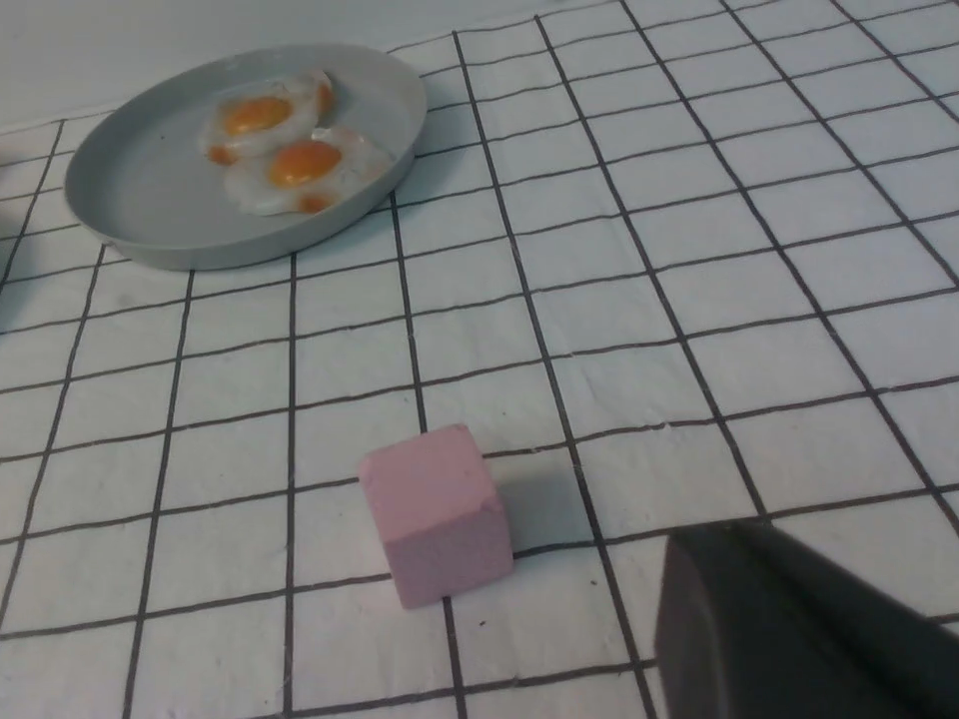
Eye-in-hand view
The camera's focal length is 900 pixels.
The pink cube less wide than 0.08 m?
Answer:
Yes.
